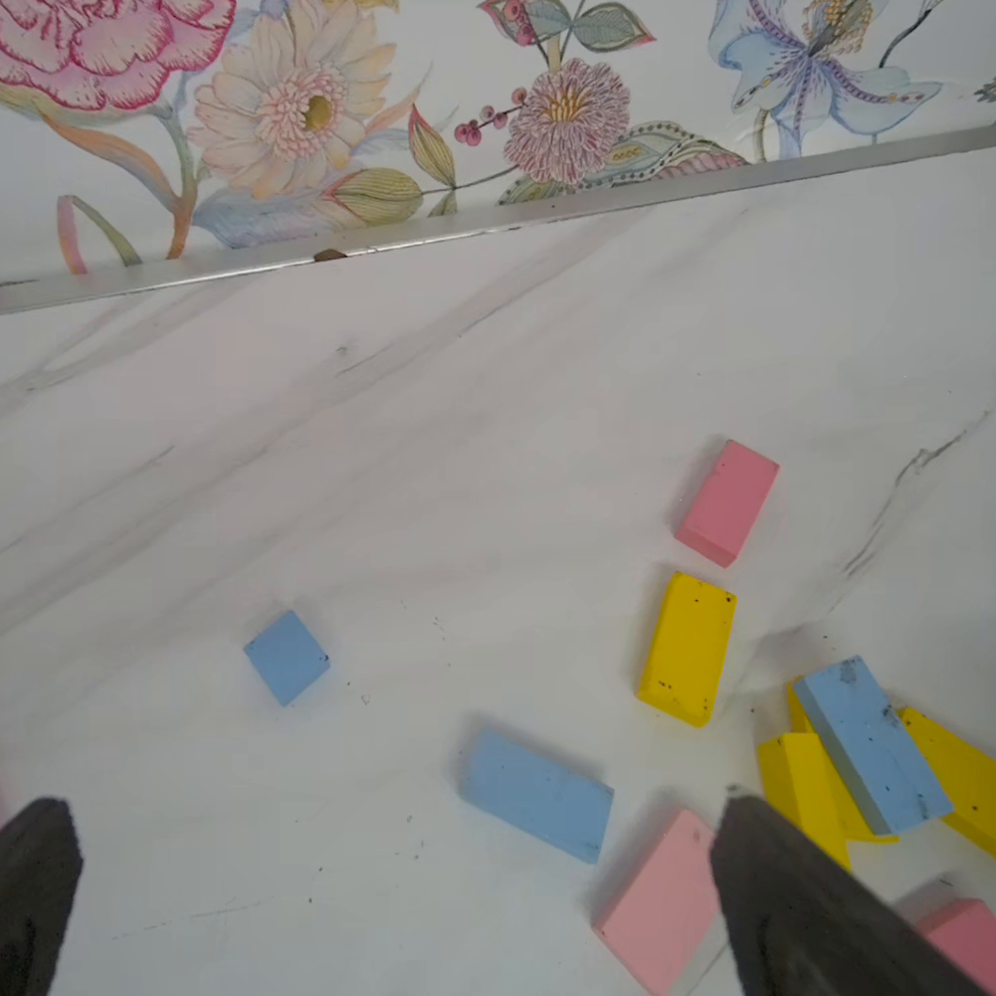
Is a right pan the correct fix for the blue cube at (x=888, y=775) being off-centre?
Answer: Yes.
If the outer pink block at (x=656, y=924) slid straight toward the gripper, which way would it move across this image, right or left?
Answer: Left.
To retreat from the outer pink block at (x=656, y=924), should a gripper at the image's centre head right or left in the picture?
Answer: Left.
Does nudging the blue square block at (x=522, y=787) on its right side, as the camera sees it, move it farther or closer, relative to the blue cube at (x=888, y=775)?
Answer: Farther.
